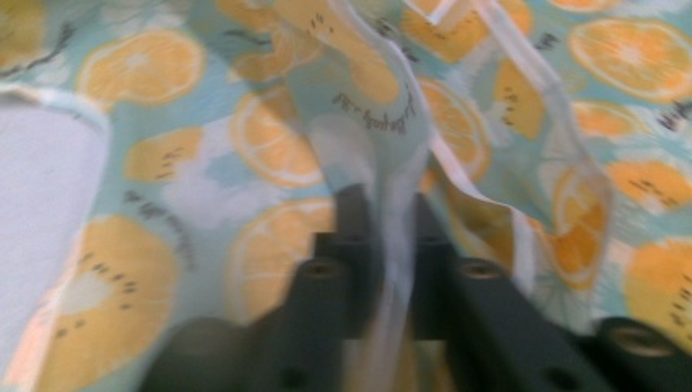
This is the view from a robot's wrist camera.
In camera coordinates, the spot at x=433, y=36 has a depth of 14.0cm.
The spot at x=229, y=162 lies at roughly 12.2cm from the camera.
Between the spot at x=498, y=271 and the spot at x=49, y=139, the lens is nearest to the spot at x=498, y=271.
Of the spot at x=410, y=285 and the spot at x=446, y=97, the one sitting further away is the spot at x=446, y=97.
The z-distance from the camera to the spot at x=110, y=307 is 9.8cm.
